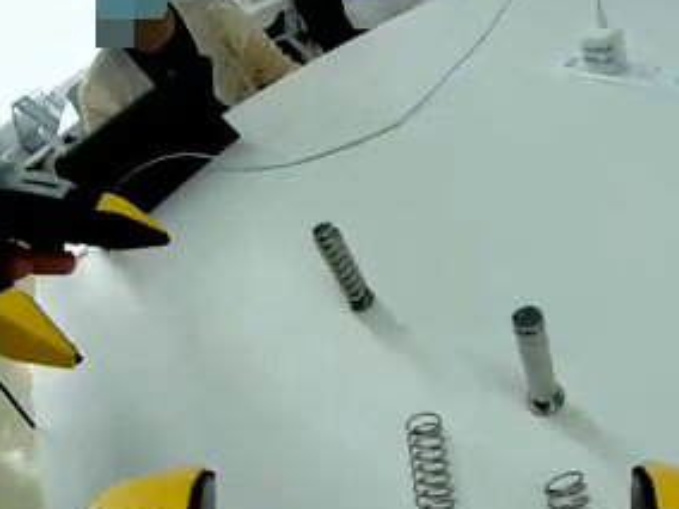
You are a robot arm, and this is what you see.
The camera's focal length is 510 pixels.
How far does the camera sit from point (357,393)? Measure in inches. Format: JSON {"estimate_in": 9.8}
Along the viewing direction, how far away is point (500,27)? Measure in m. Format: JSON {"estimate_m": 0.602}
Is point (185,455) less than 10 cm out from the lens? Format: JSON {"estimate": false}
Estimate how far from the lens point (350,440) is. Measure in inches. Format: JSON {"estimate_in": 9.0}
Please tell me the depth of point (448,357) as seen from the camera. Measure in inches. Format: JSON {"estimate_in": 9.6}
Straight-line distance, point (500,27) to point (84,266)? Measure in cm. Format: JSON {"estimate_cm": 60.9}
